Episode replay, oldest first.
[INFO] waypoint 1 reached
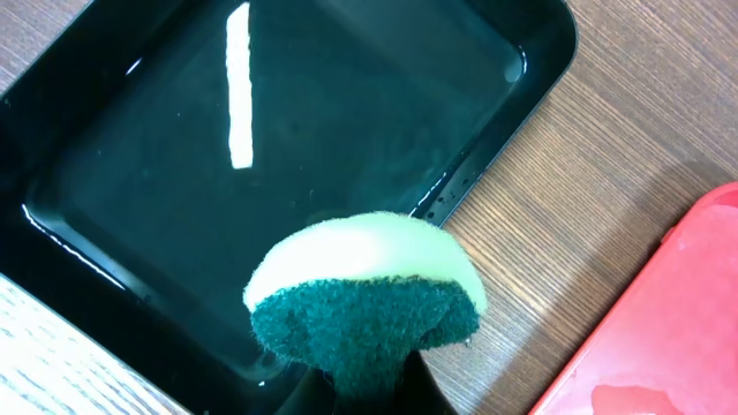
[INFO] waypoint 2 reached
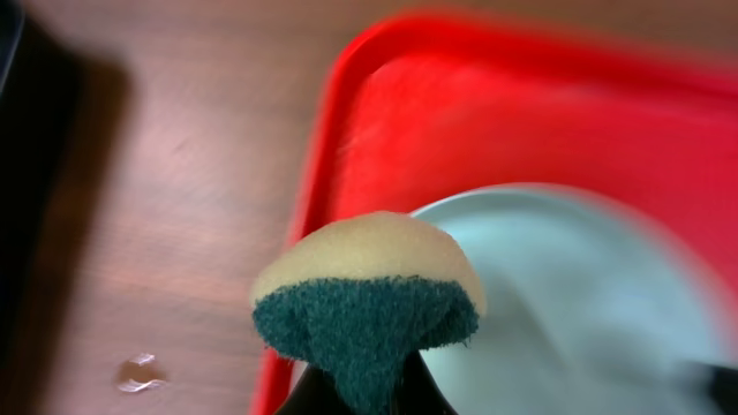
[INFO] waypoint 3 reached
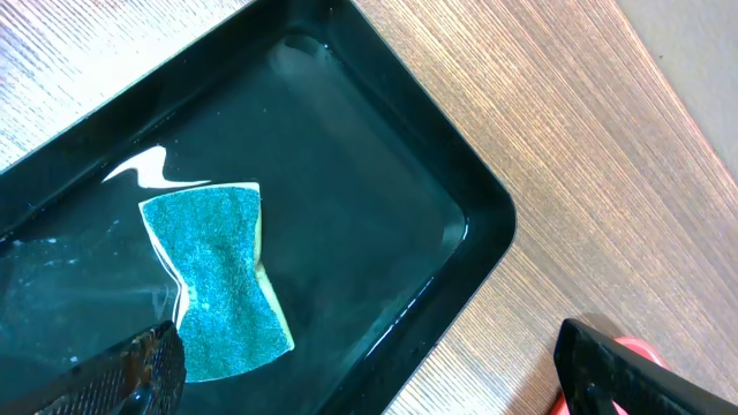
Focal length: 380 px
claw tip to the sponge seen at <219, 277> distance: 10 centimetres
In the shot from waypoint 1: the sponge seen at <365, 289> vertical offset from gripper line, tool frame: 3 centimetres up
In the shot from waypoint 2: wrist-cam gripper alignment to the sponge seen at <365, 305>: 0 centimetres right / 3 centimetres up
